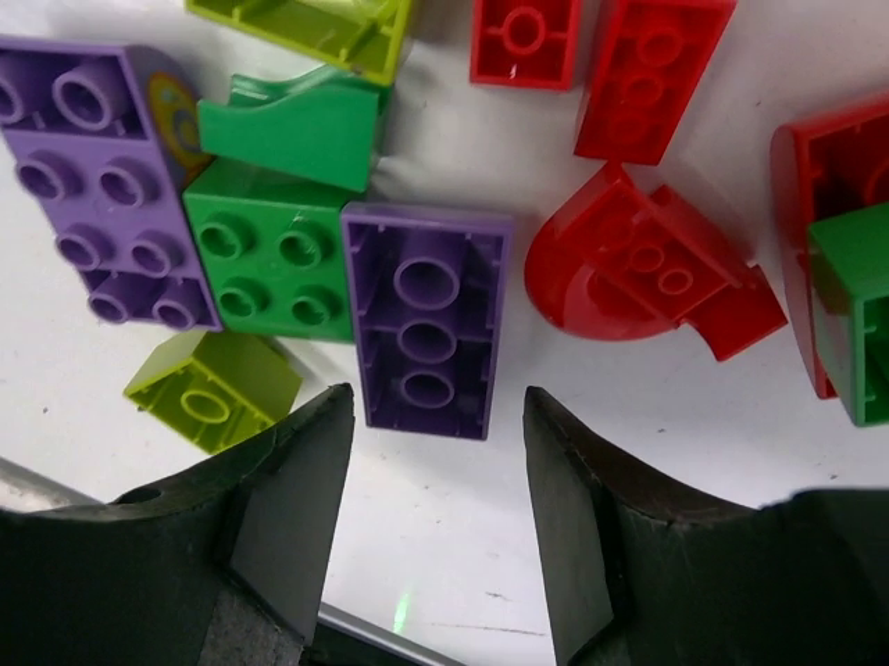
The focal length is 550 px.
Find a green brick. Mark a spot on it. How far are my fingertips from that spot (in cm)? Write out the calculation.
Where the fingertips would meet: at (436, 398), depth: about 14.9 cm
Green brick: at (848, 243), depth: about 8.3 cm
Ahead = object depth - fingertip depth = 8.3 - 14.9 = -6.6 cm
Right of the fingertips: about 6.5 cm
Down from the fingertips: about -3.2 cm
Total distance = sqrt(ahead^2 + right^2 + down^2) = sqrt((-6.6)^2 + 6.5^2 + (-3.2)^2) = 9.8 cm
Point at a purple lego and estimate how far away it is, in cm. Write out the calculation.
Pixel: (427, 267)
Edge pixels: (353, 314), (499, 327)
Size in pixels = sqrt((499 - 353)^2 + (327 - 314)^2) = 147 px
Physical size: about 3.1 cm
Distance from the camera = focal length * physical size / size in pixels = 550 * 3.1 / 147 = 11.6 cm
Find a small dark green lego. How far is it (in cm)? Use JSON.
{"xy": [313, 125], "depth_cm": 9.6}
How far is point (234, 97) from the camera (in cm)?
10.4
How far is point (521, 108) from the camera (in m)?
0.104
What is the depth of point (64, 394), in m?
0.188
